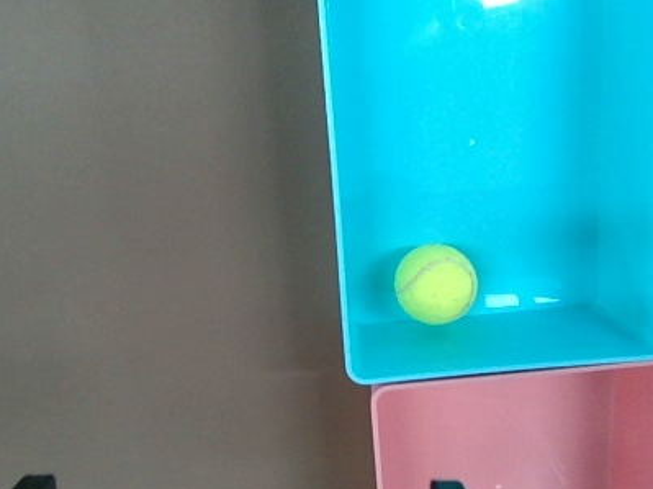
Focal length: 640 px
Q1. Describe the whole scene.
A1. A bright blue bin holding a yellow-green tennis ball sits on the right, with a pink bin next to it at the bottom right. The left side is a plain grey-brown surface with nothing on it. Small dark tips, probably from the gripper, show at the bottom edge.

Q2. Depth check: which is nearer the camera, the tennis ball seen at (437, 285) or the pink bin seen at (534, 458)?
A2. tennis ball

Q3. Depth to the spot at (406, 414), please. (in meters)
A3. 0.578

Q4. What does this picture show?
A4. It shows a tennis ball inside a blue bin, with a pink bin beside it on a plain grey-brown surface.

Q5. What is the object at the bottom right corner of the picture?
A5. A pink bin

